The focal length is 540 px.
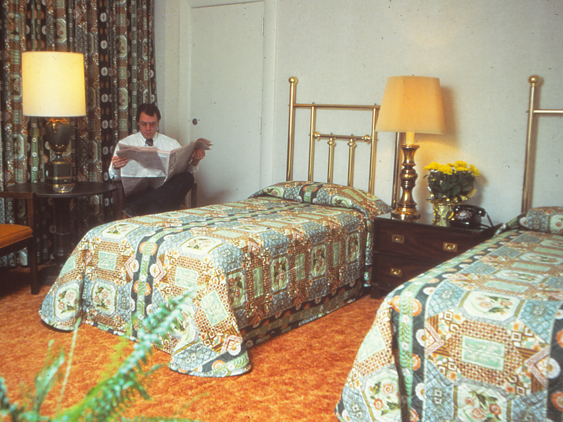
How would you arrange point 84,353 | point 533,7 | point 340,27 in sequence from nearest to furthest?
1. point 84,353
2. point 533,7
3. point 340,27

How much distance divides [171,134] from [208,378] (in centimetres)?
263

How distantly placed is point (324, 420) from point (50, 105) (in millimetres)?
2148

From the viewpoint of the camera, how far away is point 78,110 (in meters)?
2.98

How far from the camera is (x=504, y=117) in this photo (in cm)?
299

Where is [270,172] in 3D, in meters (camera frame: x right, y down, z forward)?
(-0.08, -0.28, 3.88)

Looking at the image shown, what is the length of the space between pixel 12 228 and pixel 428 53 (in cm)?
249

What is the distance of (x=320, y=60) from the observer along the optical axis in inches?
141

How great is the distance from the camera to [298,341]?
2.42 metres

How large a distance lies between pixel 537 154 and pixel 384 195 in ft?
2.97

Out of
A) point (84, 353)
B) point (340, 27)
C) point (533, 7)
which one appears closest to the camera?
point (84, 353)

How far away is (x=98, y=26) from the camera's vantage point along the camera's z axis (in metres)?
3.67

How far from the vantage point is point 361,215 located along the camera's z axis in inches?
121

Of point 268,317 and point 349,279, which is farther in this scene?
point 349,279

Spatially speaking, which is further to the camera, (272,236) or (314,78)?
(314,78)

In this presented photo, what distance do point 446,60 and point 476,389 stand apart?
7.06ft

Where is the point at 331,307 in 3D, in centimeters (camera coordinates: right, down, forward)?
(25, 50, 280)

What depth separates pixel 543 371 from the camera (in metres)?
1.42

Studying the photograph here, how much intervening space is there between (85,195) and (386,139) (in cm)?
181

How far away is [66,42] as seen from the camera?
3427 millimetres

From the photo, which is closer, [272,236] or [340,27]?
[272,236]

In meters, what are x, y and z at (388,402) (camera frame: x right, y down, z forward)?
(0.31, 0.56, 1.61)

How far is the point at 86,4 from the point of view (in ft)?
11.7
